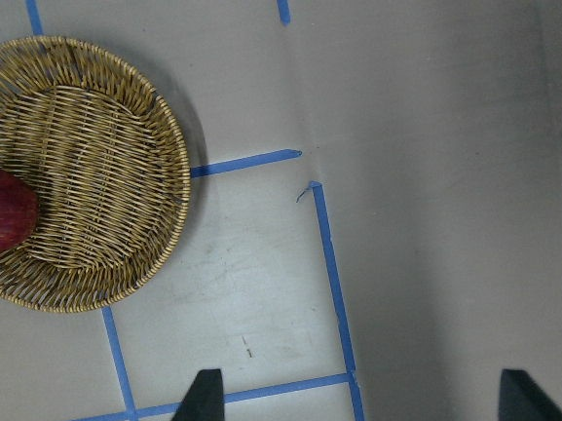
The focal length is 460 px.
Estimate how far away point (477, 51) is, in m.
0.429
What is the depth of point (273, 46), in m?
0.430
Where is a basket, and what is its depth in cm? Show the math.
Location: (92, 136)
Endpoints: (94, 46), (94, 308)
Apparent size = 308 - 46 = 262 px
Physical size ≈ 23.7 cm
Distance from the camera = focal length · physical size / apparent size = 460 · 23.7 / 262 = 41.6 cm
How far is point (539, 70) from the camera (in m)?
0.430
